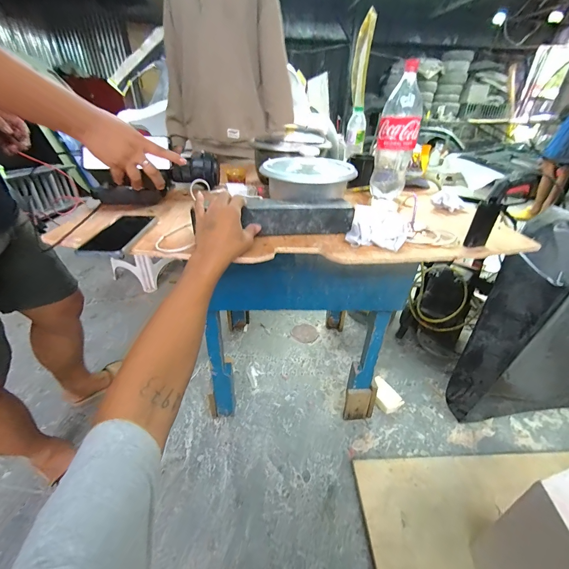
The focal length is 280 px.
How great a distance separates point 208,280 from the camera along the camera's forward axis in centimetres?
40.9

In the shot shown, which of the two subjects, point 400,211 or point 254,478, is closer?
point 400,211

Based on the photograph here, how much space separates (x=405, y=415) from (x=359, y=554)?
0.447 metres

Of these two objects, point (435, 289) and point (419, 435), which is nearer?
point (419, 435)

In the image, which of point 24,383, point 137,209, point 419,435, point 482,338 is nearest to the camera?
point 137,209

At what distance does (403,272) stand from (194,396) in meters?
0.906

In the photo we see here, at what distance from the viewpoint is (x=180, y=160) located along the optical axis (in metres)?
0.556

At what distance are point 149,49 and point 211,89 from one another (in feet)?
3.925

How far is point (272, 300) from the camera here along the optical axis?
28.52 inches

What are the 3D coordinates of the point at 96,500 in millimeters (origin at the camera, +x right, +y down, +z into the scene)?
(-147, 169, 221)

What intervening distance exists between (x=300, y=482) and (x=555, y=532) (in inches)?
23.35

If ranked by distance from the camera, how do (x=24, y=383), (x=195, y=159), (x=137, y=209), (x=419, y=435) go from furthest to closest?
(x=24, y=383) → (x=419, y=435) → (x=195, y=159) → (x=137, y=209)

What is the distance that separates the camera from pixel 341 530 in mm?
778

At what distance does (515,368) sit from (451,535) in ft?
1.622

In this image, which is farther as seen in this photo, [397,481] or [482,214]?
[397,481]

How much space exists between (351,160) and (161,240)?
1.953 ft

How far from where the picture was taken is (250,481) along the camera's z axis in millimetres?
864

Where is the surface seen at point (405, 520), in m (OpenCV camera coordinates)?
(0.330, 0.644, 0.772)

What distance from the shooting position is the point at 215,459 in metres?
0.917

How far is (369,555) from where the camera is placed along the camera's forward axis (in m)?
0.732

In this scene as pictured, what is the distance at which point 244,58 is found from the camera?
104.0 centimetres

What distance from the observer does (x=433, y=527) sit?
760mm

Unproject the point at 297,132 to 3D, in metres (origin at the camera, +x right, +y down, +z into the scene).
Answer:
(0.038, -0.449, 0.837)
